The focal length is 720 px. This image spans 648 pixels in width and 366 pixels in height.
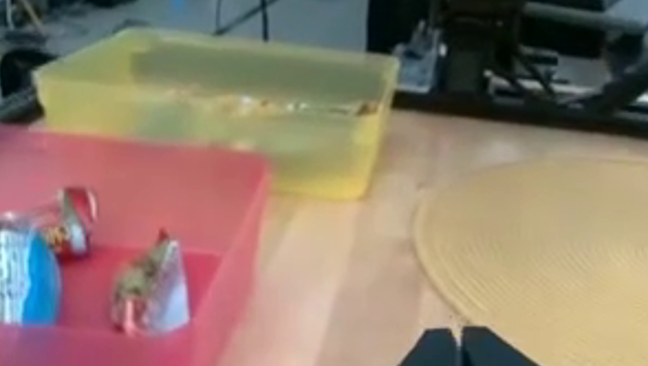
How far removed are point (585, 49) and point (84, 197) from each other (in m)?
0.788

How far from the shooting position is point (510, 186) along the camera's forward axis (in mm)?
540

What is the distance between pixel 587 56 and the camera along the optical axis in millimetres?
997

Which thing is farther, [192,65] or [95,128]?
[192,65]

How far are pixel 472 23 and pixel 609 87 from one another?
0.151m

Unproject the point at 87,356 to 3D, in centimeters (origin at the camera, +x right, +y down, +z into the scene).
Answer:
(-8.3, 6.1, 25.5)

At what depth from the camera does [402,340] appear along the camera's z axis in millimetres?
351

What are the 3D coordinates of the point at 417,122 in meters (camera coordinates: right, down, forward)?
(0.090, -0.057, 0.675)

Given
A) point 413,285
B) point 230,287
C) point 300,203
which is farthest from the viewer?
point 300,203

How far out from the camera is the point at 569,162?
1.946 feet

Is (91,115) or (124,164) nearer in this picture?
(124,164)

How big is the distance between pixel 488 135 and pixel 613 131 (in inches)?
5.41

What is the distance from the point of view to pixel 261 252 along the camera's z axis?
428 millimetres

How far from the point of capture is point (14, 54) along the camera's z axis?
2.381ft

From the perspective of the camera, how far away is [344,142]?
506mm

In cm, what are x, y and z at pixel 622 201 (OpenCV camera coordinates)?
(22.8, 1.4, 52.6)

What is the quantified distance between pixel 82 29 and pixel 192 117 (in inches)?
132.41

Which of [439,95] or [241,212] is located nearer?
[241,212]

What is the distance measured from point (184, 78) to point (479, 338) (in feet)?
2.097

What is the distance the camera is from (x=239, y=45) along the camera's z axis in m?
0.704

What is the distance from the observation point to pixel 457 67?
702 millimetres

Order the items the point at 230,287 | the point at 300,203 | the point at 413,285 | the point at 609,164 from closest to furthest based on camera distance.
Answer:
1. the point at 230,287
2. the point at 413,285
3. the point at 300,203
4. the point at 609,164

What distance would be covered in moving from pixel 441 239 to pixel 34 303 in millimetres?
237
